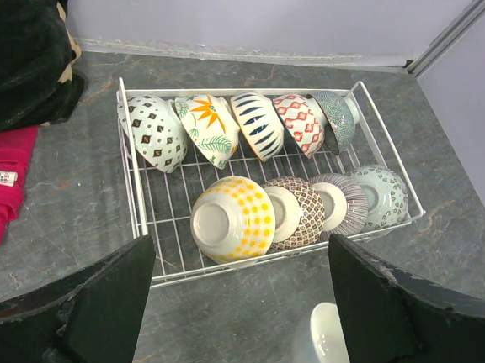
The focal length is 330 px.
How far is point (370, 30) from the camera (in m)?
0.729
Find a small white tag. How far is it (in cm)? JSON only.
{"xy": [2, 178], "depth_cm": 42.2}
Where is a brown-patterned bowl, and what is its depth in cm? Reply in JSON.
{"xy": [299, 206], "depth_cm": 41.7}
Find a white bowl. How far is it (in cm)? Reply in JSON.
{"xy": [259, 122], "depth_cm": 46.1}
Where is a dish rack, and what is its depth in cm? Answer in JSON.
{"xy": [162, 199], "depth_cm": 50.9}
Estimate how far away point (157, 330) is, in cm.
43.1
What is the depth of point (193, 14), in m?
0.575
